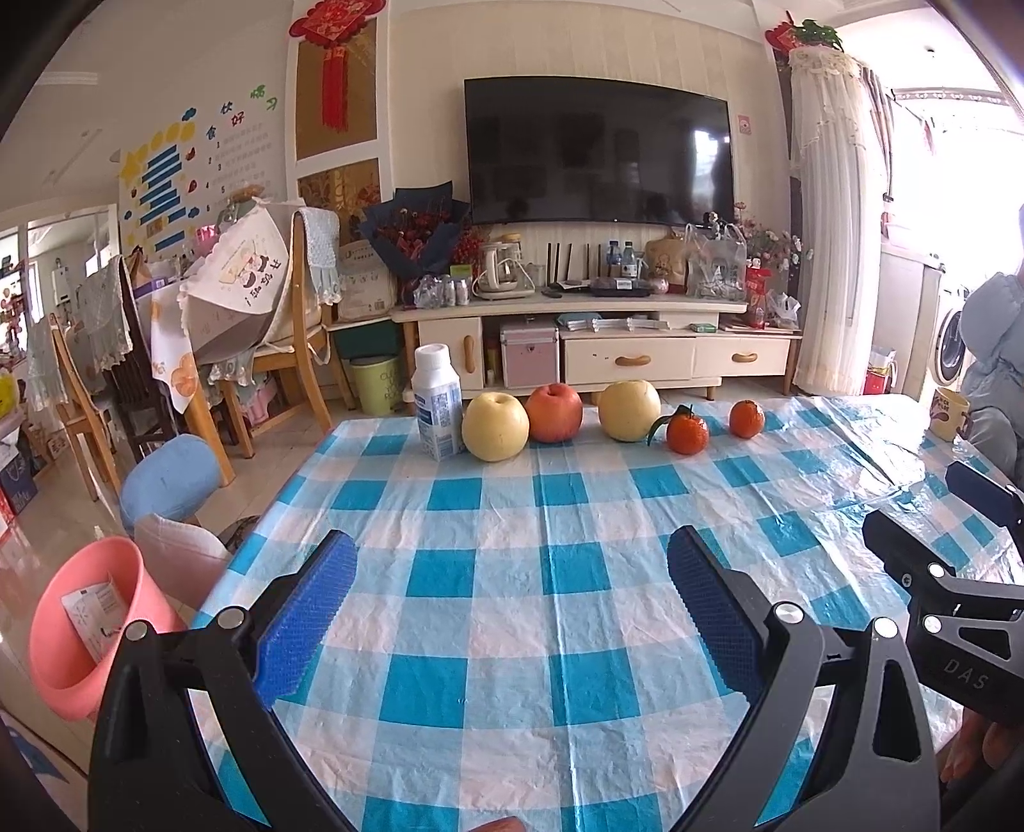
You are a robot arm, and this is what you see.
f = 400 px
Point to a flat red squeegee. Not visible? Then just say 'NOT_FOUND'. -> NOT_FOUND
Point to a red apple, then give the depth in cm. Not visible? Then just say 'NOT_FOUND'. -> (554,413), 48.3 cm
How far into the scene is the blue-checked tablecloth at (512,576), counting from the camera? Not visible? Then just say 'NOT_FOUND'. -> Approximately 31.4 cm.
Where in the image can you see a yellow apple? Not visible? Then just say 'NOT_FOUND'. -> (495,427)
